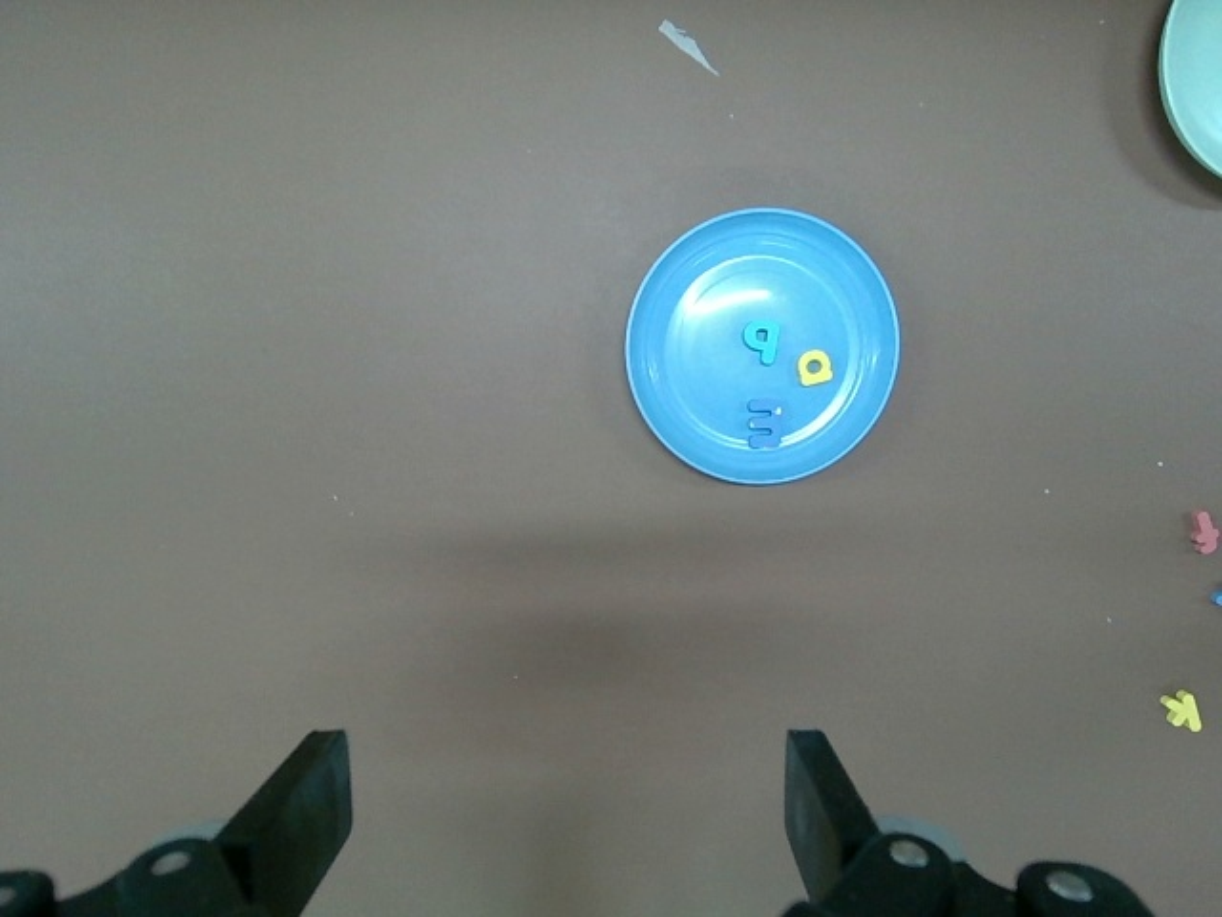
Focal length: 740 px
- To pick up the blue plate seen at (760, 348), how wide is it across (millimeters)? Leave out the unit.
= 196
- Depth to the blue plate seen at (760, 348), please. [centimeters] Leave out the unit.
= 54.7
